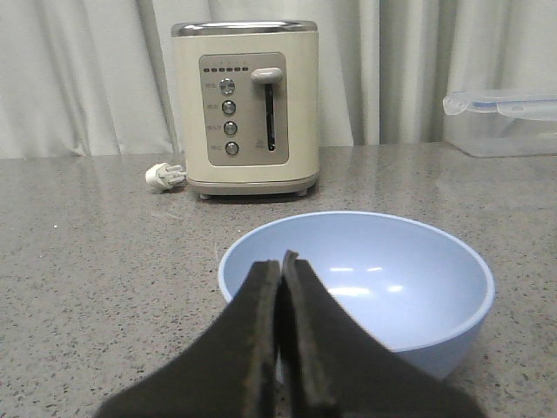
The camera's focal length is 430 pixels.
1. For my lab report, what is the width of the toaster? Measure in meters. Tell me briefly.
It measures about 0.139 metres.
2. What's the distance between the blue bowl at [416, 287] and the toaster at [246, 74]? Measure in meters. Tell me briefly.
Somewhere around 0.254 metres.
